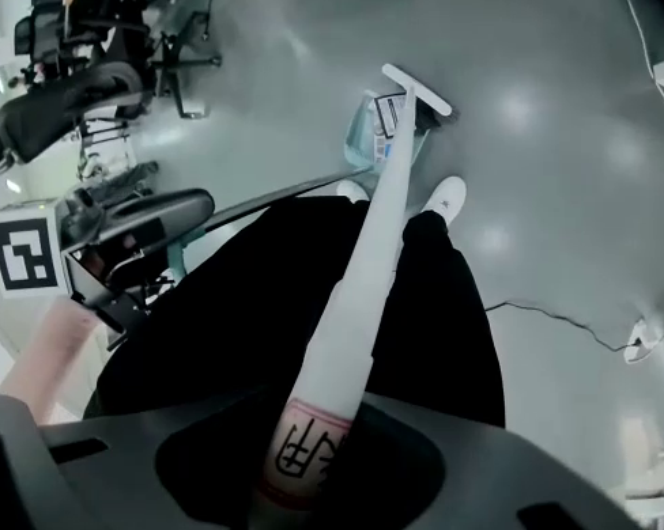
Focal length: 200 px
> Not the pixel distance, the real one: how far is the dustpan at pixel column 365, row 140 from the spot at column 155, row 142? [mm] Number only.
1919
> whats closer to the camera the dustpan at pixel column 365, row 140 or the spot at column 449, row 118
spot at column 449, row 118
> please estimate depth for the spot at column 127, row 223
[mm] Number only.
113
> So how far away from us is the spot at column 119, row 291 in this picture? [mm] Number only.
125
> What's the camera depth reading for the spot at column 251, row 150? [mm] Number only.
940
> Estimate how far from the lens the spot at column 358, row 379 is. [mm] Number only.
82
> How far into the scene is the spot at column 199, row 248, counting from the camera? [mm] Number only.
1710
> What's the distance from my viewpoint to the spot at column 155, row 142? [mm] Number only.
1321
